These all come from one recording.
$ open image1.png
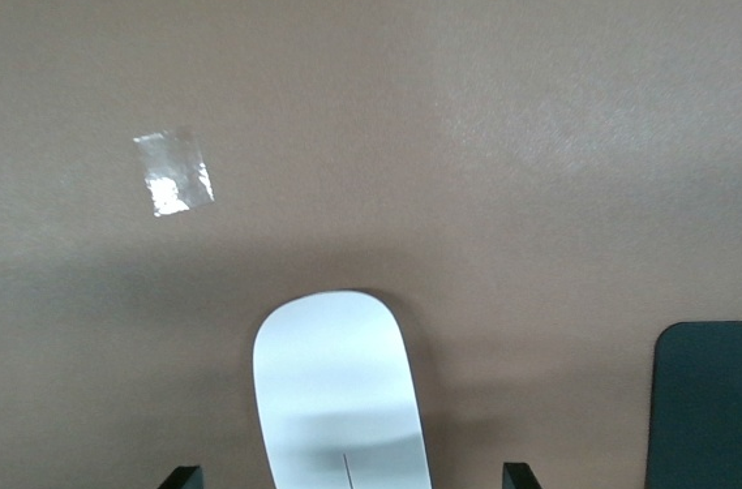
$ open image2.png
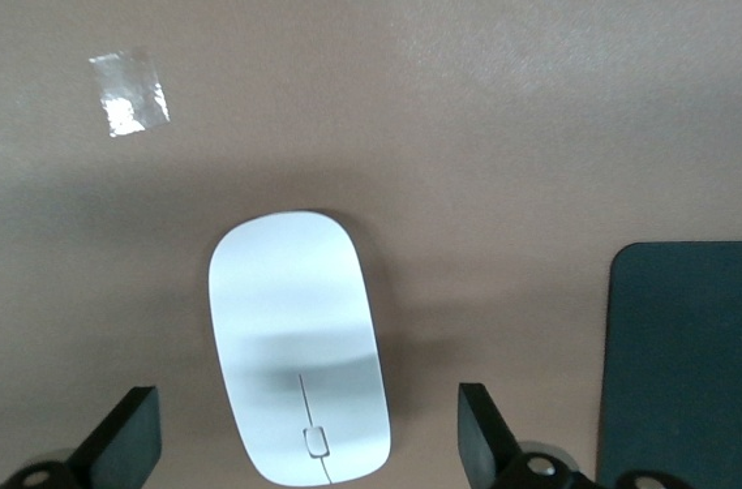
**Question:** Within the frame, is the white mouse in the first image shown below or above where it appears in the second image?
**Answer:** Below.

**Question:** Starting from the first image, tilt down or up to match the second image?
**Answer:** Down.

